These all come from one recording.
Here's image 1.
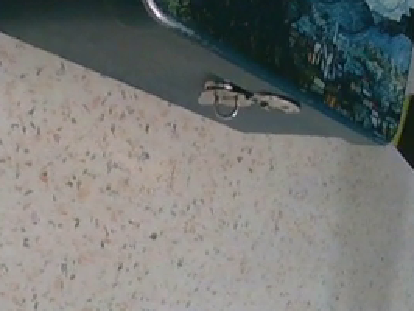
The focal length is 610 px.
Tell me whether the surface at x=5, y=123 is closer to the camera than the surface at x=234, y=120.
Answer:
Yes.
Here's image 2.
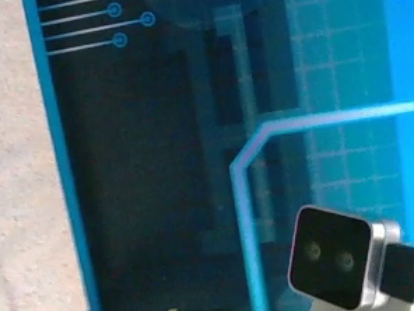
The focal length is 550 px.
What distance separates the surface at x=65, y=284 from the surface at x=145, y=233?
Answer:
5 in.
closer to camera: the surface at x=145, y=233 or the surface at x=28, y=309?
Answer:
The surface at x=28, y=309.
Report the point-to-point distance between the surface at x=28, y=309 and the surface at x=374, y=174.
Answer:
17 in.
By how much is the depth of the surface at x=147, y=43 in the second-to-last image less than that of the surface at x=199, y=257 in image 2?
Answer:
21 in.
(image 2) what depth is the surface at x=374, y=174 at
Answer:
27 in.
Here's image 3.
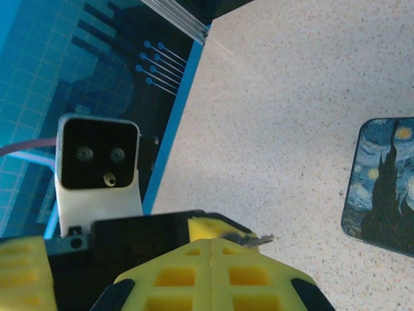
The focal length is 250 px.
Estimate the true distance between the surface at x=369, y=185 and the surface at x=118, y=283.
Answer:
10 in.
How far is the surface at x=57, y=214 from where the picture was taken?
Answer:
24 in.
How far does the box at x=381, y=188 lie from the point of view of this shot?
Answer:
10 in.
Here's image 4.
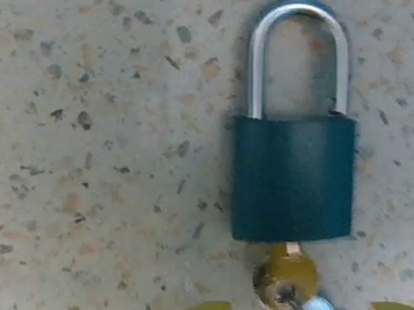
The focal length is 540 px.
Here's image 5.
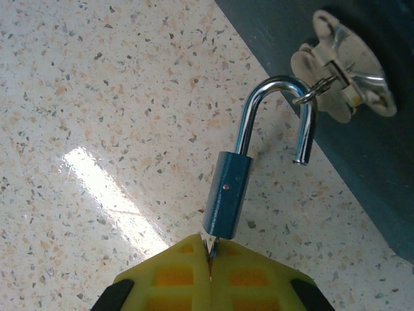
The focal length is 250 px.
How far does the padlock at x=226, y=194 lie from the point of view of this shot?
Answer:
3 in.
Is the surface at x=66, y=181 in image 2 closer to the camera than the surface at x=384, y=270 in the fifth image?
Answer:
No.
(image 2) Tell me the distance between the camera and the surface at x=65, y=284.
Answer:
24 in.
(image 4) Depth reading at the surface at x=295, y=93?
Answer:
4 in.
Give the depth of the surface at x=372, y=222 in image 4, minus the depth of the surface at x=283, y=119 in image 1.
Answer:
-5 in.
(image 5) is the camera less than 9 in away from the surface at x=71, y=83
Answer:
Yes.
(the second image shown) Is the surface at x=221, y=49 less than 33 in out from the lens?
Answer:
Yes.
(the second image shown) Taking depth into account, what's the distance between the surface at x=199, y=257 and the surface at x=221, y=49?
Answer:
10 in.
